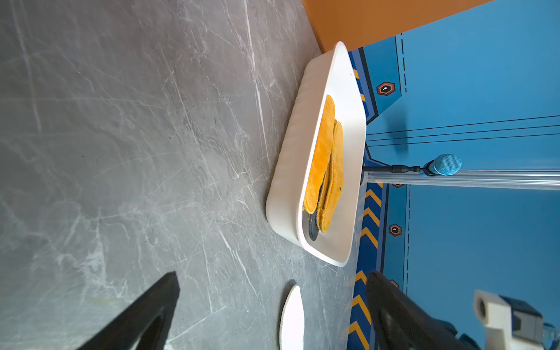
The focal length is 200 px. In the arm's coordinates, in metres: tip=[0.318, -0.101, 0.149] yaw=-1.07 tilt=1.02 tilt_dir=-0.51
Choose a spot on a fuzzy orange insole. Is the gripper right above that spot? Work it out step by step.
Fuzzy orange insole: pixel (323, 145)
Going straight down, the gripper lands at: (152, 233)
Offset right in the image: about 0.260 m
Offset up in the image: about 0.097 m
Image right, in the arm's axes = (cos(yaw), sin(yaw)) = (cos(-1.07), sin(-1.07)) = (0.480, -0.877)
Image up, in the arm's axes = (-sin(yaw), cos(yaw)) = (0.877, 0.480)
Move = offset right * image right + offset up * image up = 0.260 * (0.480, -0.877) + 0.097 * (0.877, 0.480) = (0.210, -0.181) m
Target = tip + move = (0.318, -0.101) + (0.210, -0.181) = (0.528, -0.282) m
Length of the move = sqrt(0.210^2 + (-0.181)^2) = 0.277 m
Lined up (within 0.02 m)? 0.277 >= 0.02, so no
